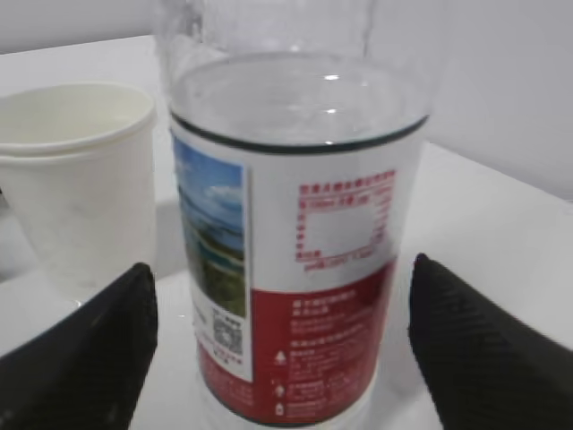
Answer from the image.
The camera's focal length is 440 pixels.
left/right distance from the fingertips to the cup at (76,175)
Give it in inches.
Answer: left by 3.5
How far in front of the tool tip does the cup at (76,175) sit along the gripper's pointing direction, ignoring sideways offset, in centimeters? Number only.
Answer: 8.5
